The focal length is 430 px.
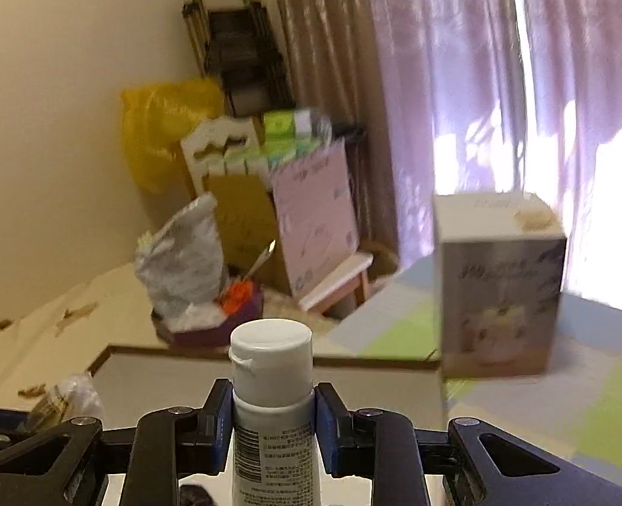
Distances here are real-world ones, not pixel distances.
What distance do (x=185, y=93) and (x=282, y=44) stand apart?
668 millimetres

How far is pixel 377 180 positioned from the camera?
1842 millimetres

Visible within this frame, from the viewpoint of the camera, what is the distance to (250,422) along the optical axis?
4.52 inches

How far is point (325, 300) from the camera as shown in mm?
1346

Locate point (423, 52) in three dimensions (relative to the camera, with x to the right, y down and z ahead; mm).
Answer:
(406, -708, 1417)

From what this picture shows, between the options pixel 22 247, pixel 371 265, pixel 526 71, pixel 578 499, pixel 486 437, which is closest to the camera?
pixel 578 499

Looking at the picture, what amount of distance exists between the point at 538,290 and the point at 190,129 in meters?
1.30

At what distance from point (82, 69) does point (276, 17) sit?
94.9 cm

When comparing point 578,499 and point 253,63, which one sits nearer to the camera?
point 578,499

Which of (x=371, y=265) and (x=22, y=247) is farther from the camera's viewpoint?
(x=371, y=265)

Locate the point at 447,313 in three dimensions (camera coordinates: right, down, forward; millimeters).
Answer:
(141, 60, 438)

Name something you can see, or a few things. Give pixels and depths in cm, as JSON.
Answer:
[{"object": "tall carton", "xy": [497, 286], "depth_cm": 41.2}, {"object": "white tube", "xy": [273, 410], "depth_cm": 11.4}]

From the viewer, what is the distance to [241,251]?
1301 mm

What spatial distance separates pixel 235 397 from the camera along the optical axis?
0.392 feet

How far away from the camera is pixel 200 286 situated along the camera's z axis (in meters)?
1.19

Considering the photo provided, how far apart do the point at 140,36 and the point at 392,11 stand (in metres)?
0.94

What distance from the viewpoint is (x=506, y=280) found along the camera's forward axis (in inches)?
16.03

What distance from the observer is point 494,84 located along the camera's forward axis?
131.6 cm
